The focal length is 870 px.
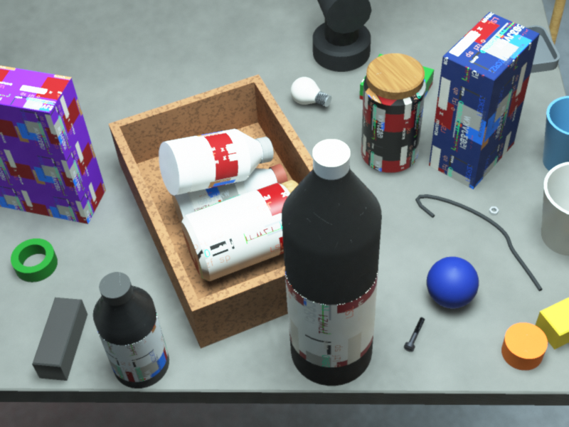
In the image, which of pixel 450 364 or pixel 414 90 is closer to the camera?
pixel 450 364

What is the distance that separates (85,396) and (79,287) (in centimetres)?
13.4

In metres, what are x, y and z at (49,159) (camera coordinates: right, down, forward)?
(-0.265, -0.061, 0.985)

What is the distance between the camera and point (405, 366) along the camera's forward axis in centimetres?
92.9

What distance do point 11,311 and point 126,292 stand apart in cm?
23.8

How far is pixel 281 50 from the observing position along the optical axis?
4.126 feet

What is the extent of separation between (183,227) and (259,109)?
0.744 ft

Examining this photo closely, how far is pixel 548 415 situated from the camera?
1.893 metres

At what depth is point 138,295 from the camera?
2.786 ft

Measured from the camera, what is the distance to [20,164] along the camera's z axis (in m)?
1.008

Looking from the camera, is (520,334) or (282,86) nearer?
(520,334)

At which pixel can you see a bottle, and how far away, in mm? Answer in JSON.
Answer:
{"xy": [130, 332], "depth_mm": 844}

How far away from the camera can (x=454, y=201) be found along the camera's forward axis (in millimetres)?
1061

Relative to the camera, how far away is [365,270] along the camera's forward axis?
774mm

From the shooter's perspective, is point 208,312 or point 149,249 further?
point 149,249

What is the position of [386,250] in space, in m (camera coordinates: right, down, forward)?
(0.120, 0.043, 1.026)

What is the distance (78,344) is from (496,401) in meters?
0.454

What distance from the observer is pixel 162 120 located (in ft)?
3.575
